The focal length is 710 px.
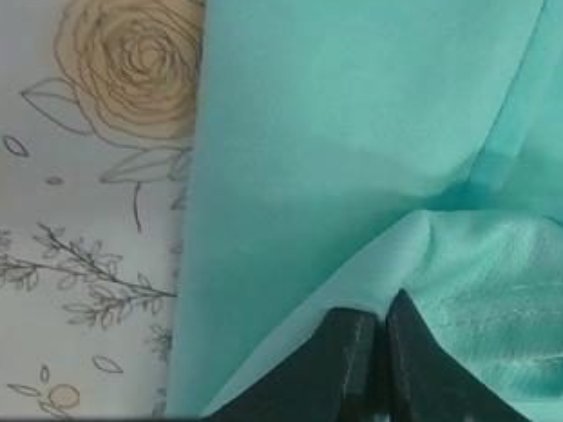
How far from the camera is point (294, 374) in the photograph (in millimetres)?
95

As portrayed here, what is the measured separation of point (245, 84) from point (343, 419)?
93mm

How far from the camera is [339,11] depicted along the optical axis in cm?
15.6

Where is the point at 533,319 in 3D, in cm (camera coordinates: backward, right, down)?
(-16.1, 5.9, 2.6)

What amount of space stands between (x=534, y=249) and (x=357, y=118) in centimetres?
5.2

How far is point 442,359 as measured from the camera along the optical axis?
0.10 metres

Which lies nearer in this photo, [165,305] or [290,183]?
[290,183]

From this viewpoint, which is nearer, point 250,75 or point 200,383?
point 250,75

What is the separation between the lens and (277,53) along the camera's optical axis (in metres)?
0.16

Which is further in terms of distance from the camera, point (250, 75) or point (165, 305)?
point (165, 305)

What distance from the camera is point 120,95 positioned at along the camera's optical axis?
0.17m

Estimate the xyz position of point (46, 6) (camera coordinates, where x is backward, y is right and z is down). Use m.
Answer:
(-0.155, -0.048, -0.042)

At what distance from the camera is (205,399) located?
187 millimetres

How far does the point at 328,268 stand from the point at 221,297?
0.088 ft

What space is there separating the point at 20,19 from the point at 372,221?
0.09 m

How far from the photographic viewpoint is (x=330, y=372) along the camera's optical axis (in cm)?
9.5

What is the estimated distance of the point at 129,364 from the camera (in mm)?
193

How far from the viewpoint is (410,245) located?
0.15 meters

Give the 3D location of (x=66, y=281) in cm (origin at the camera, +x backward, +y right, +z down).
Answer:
(-18.1, -5.1, 1.7)
